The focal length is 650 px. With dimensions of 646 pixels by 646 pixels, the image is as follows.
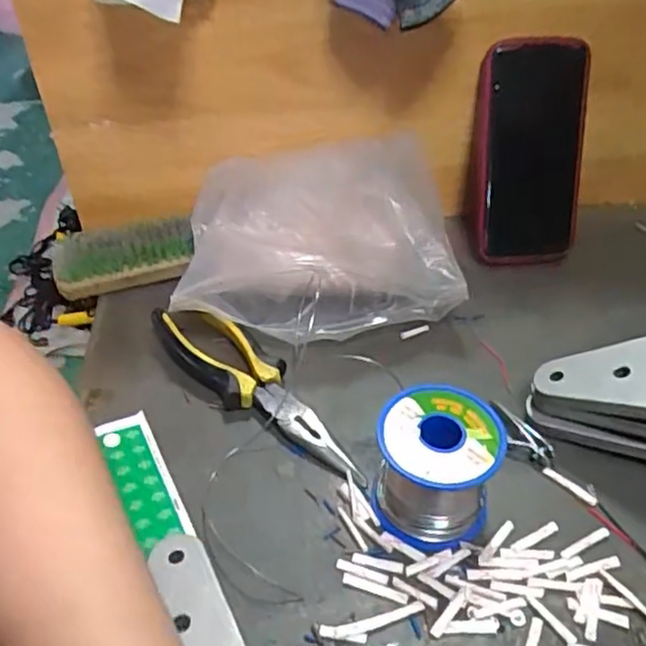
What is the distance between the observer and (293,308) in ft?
1.587

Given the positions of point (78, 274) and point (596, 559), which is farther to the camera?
point (78, 274)

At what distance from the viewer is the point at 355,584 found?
1.118 ft

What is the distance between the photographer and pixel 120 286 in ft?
1.713

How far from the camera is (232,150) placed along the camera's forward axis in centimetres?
53.0

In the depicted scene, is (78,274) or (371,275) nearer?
(371,275)

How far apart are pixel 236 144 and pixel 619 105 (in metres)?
0.334

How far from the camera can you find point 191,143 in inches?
20.34

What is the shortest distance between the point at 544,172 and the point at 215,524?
1.674ft

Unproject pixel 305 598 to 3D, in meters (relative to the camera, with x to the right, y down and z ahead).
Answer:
(-0.009, 0.142, 0.334)

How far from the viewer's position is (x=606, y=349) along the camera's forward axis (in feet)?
1.301

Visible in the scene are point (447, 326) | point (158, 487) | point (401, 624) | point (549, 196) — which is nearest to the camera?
point (401, 624)

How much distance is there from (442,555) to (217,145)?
352mm

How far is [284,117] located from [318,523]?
0.318 m

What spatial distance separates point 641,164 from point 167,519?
1.686ft

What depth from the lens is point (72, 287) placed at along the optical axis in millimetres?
509

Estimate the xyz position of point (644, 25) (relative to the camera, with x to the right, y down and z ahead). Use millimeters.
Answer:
(263, -243, 529)

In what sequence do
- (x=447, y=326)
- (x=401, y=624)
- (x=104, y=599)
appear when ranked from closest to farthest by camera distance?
(x=104, y=599)
(x=401, y=624)
(x=447, y=326)

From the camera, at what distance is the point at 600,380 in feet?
1.253

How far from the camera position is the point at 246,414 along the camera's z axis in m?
0.427

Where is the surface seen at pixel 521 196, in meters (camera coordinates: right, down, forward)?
(0.218, -0.138, 0.709)

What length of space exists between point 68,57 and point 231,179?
144 mm

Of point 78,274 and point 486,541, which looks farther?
point 78,274
